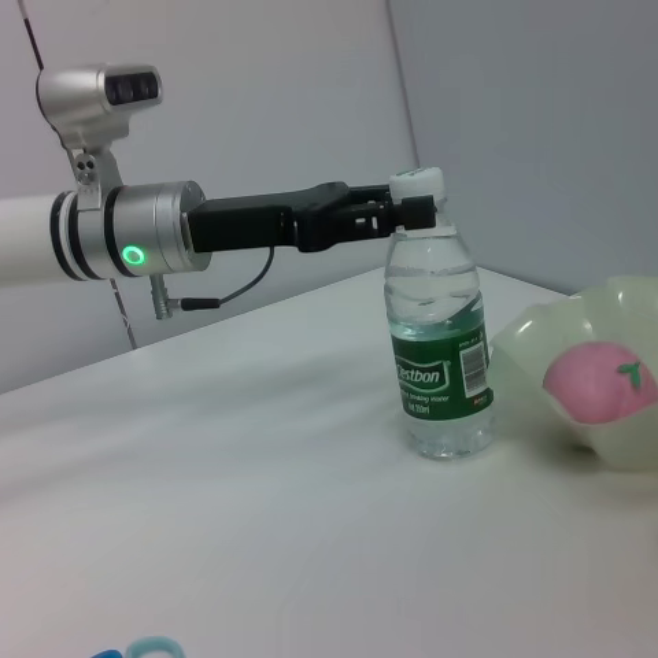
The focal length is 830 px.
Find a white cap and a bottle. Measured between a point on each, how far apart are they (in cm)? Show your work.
White cap: at (422, 181), depth ≈ 48.4 cm
Bottle: at (431, 280), depth ≈ 49.5 cm
Offset in the image plane ≈ 5.7 cm
Depth offset = 49.5 - 48.4 = 1.1 cm
Distance = √(offset in the image plane² + depth offset²) = √(5.7² + 1.1²) = 5.8 cm
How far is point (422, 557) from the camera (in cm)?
45.1
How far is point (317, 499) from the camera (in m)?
0.526
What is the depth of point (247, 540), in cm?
50.0
